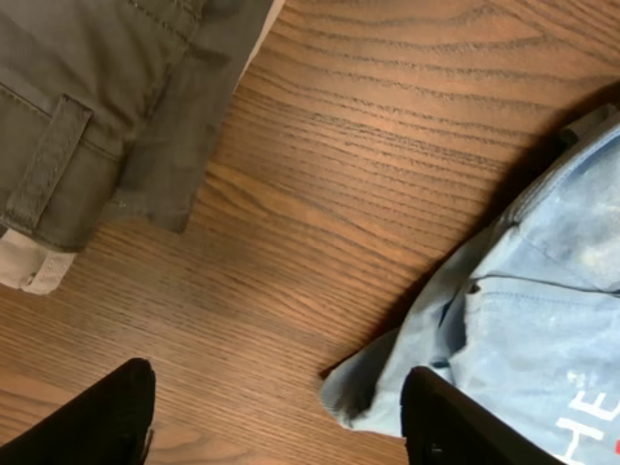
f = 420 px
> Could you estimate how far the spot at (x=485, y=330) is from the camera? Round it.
about 23 centimetres
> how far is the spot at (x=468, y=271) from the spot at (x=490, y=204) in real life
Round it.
about 4 centimetres
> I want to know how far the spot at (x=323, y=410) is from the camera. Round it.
about 26 centimetres
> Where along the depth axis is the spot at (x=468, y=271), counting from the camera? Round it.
about 23 centimetres
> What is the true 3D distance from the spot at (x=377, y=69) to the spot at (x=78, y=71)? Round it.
about 14 centimetres
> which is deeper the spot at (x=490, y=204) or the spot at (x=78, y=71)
the spot at (x=490, y=204)
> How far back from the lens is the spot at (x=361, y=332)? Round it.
about 25 centimetres
